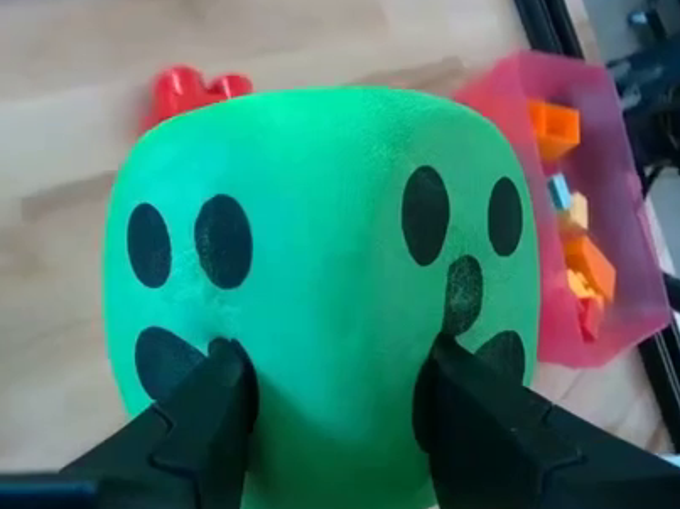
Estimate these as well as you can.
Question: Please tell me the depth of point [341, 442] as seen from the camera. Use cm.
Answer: Roughly 8.8 centimetres from the viewpoint.

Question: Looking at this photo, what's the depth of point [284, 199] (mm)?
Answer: About 87 millimetres from the camera.

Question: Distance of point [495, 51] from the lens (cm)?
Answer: Maybe 54.9 centimetres.

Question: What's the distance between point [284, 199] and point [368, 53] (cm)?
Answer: Estimated: 36.4 centimetres.

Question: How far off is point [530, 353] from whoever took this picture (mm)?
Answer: About 123 millimetres.

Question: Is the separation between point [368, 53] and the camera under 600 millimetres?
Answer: yes

